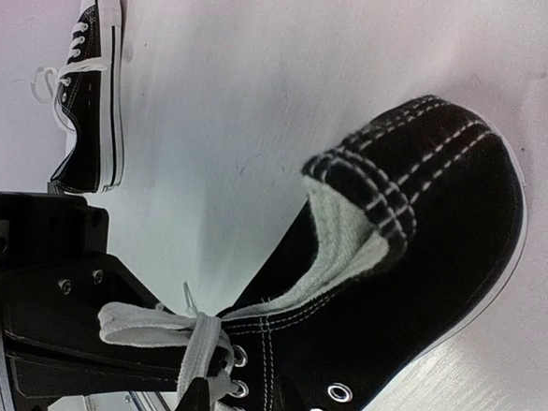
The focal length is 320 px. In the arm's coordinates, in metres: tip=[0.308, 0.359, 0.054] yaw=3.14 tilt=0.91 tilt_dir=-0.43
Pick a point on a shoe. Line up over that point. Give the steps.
Shoe: pixel (83, 89)
Going straight down, the gripper lands at: (279, 370)
Error right in the image ≈ -0.261 m
Error up in the image ≈ 0.163 m
Image right, in the arm's axes = (cos(yaw), sin(yaw)) = (cos(3.14), sin(3.14)) = (-1.000, 0.002)
Image up, in the arm's axes = (-sin(yaw), cos(yaw)) = (-0.002, -1.000)
Move = error right × image right + error up × image up = -0.261 × (-1.000, 0.002) + 0.163 × (-0.002, -1.000) = (0.261, -0.164) m
Target = tip + move = (0.308, 0.359) + (0.261, -0.164) = (0.569, 0.195) m
Length of the move = √(0.261² + (-0.164)²) = 0.308 m
Lined up to begin with (within 0.02 m)? 0.308 ≥ 0.02, so no
